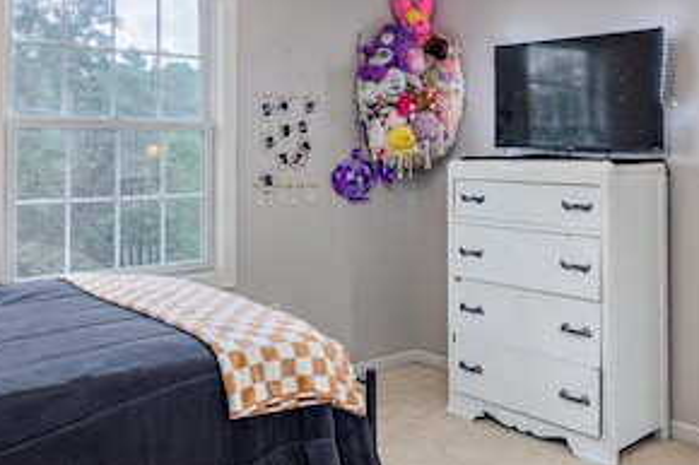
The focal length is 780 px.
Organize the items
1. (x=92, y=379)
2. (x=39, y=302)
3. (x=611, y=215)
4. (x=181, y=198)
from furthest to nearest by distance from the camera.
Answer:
(x=181, y=198) → (x=611, y=215) → (x=39, y=302) → (x=92, y=379)

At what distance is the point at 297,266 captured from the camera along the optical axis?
13.4ft

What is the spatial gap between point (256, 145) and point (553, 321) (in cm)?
167

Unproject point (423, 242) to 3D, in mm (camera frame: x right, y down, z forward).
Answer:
(438, 58, 4572)

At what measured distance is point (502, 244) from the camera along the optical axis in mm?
3487

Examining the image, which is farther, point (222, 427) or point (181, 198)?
point (181, 198)

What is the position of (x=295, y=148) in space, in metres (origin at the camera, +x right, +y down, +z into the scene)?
(-0.28, -0.43, 4.02)

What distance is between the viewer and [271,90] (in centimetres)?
391

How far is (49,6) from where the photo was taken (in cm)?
324

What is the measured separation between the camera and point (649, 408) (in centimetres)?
331

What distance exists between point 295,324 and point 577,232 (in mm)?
1407

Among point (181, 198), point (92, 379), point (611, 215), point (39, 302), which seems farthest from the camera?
point (181, 198)

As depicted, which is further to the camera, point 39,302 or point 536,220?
point 536,220

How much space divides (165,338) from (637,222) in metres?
2.05

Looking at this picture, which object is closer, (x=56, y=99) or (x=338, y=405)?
(x=338, y=405)

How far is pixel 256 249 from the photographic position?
391 cm

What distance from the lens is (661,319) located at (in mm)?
3367

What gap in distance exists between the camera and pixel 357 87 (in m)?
4.23

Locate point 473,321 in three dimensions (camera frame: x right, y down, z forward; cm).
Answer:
(59, 42, 365)

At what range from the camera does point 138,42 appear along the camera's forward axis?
351 centimetres

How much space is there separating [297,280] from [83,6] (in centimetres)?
166

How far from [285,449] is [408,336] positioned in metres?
2.52

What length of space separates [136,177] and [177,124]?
0.31 meters
